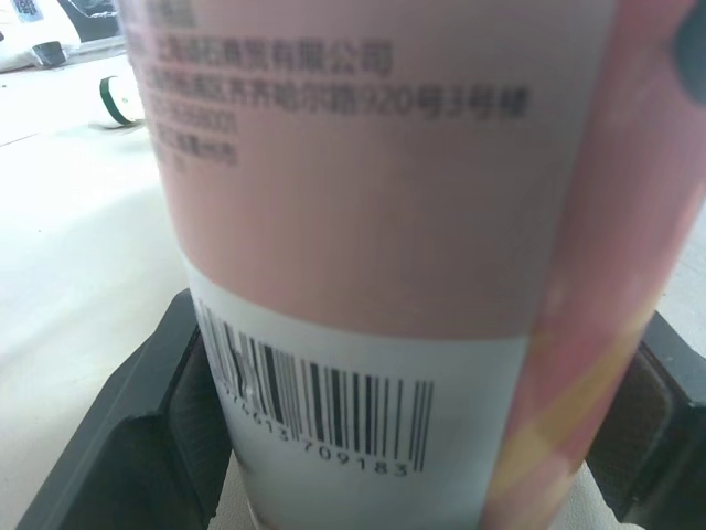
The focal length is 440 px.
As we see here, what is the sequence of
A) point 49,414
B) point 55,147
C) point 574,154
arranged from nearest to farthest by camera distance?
1. point 574,154
2. point 49,414
3. point 55,147

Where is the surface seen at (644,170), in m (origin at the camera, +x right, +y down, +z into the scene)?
(0.027, -0.009, 0.039)

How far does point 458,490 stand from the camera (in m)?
0.054

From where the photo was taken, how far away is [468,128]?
0.114ft

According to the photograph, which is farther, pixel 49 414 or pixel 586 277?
pixel 49 414

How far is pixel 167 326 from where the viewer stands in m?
0.066

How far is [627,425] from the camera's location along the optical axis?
0.208ft

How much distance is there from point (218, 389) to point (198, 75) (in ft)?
0.137

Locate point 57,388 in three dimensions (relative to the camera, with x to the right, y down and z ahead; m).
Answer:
(-0.072, 0.030, 0.104)

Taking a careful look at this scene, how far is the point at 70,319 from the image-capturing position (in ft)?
0.404

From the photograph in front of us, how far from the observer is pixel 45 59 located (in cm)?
38.3

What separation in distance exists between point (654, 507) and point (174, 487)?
6.9 centimetres

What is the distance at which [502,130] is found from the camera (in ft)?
0.114

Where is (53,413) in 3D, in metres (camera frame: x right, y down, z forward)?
(-0.069, 0.035, 0.098)

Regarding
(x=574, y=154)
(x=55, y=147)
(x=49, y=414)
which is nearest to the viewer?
(x=574, y=154)

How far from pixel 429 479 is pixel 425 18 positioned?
0.050m

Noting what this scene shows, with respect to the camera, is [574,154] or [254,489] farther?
[254,489]

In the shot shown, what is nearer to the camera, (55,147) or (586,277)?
(586,277)

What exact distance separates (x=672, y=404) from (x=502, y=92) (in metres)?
0.050

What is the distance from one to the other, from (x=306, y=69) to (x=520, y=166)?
0.064ft

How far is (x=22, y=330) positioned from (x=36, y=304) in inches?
0.45

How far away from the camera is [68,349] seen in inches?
4.48

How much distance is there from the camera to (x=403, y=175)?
0.120 ft
